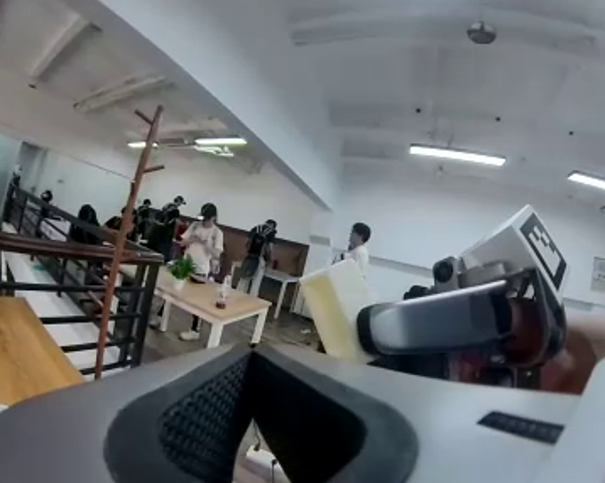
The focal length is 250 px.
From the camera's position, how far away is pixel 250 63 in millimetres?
1609

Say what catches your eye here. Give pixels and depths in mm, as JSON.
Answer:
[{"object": "desk", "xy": [222, 294], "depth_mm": 1504}]

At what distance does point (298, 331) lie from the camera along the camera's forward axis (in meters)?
3.494

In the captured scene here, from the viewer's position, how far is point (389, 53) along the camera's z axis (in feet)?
6.775

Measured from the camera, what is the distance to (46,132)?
3210 mm

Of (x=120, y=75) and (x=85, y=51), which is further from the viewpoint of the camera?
(x=120, y=75)

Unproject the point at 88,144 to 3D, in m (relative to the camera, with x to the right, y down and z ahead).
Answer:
(-4.506, -2.049, 4.053)

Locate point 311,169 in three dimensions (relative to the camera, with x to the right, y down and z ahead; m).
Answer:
(0.123, -0.845, 2.973)

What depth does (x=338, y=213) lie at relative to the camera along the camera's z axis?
406.5 cm

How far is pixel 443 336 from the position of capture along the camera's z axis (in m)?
0.121

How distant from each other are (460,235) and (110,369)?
13.648ft

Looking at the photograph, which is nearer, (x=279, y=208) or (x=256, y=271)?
(x=256, y=271)

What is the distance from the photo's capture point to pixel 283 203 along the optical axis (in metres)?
4.385

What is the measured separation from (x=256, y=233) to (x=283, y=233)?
608 millimetres

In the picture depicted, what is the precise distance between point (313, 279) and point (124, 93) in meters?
4.804

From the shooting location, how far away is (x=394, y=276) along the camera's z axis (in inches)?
145.37

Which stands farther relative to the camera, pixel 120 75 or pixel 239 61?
pixel 120 75

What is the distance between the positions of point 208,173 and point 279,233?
6.557 feet
